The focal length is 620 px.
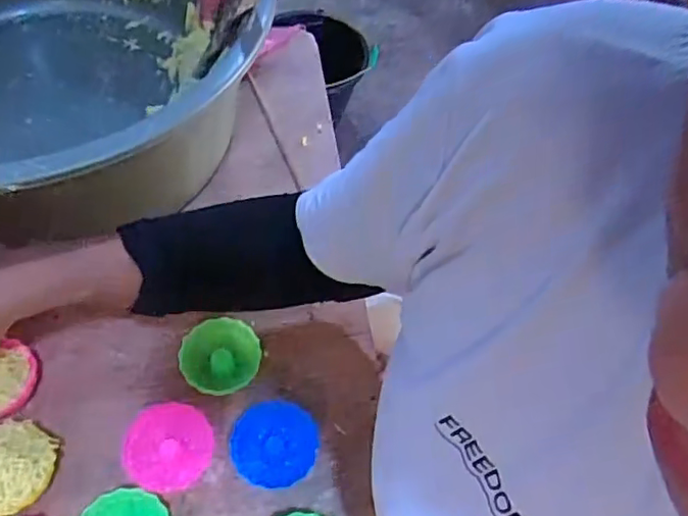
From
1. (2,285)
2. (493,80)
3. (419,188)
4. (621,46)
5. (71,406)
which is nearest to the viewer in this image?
(621,46)

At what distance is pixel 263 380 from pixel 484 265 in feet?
0.91

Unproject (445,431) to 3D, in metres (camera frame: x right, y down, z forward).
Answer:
(0.046, 0.078, 0.278)

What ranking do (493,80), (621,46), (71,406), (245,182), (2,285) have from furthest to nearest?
(245,182) → (71,406) → (2,285) → (493,80) → (621,46)

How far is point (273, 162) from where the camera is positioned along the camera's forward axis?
609 millimetres

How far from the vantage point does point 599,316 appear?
22.3 centimetres

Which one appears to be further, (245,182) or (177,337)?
(245,182)

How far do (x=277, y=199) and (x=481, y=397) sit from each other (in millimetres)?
236

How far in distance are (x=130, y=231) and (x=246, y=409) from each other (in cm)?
15.3

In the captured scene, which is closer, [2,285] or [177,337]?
[2,285]

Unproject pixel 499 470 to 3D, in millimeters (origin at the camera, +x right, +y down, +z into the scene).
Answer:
(67, 91, 265)

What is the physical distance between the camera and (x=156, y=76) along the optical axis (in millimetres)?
646

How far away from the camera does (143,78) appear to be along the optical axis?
640 mm

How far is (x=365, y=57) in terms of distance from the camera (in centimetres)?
167.4

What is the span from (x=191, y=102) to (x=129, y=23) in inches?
13.18

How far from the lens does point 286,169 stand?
2.001 feet

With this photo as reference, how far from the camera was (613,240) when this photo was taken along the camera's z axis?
21.6 centimetres

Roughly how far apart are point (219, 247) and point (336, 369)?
0.468 ft

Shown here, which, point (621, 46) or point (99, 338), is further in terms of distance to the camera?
point (99, 338)

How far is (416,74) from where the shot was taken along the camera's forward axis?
180.6 centimetres

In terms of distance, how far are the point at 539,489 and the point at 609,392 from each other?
5.7cm

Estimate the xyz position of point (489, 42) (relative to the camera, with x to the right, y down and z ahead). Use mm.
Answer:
(59, -87, 249)

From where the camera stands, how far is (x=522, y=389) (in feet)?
0.82
